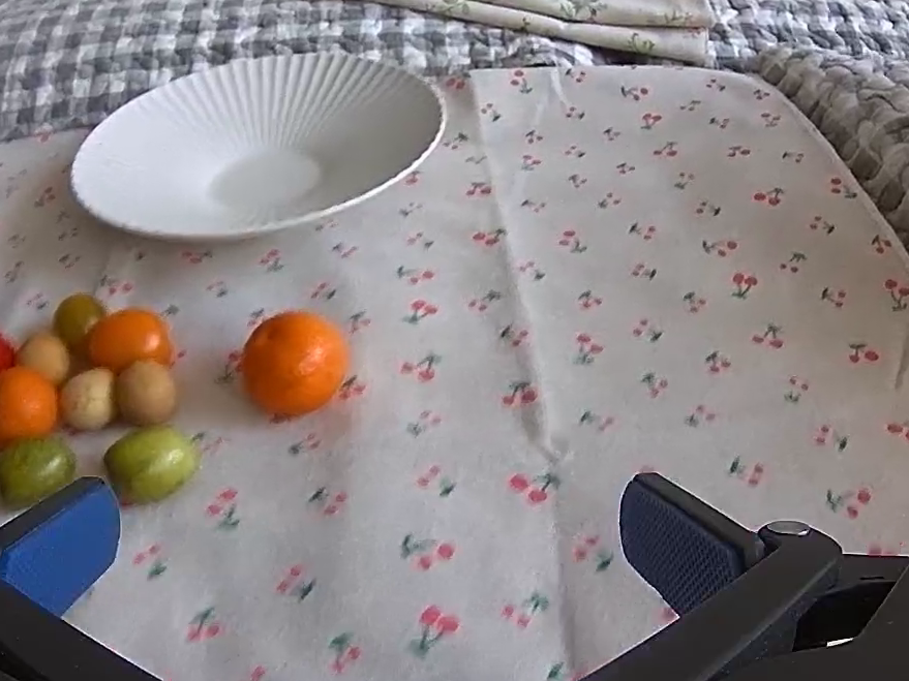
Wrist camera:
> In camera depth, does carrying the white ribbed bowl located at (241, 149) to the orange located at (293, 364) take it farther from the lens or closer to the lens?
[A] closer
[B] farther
A
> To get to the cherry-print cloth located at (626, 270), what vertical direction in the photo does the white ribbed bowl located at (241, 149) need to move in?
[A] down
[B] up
A
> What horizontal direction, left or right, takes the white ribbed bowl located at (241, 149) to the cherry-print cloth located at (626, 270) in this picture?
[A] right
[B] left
A
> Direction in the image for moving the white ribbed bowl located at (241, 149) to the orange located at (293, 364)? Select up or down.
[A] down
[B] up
A
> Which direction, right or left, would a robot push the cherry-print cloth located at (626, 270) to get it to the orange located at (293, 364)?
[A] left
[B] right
A
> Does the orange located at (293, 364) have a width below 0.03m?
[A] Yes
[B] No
B
